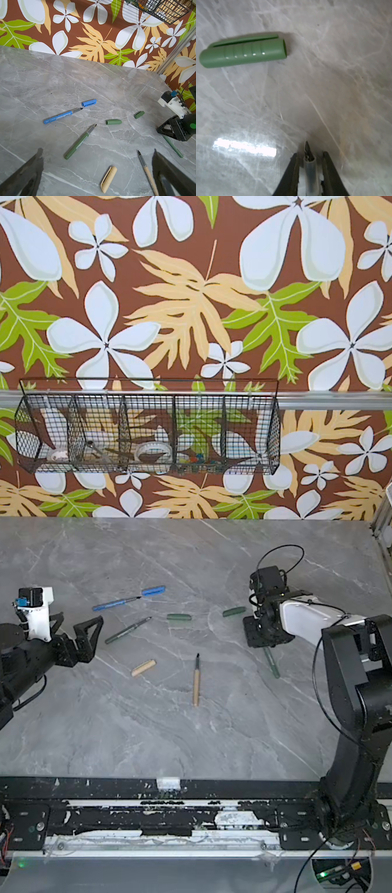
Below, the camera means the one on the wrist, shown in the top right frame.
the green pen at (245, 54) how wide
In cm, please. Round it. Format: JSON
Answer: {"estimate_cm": 2}
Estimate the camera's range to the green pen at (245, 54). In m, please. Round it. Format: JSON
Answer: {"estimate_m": 0.08}
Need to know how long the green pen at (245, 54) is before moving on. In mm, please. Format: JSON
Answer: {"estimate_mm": 58}
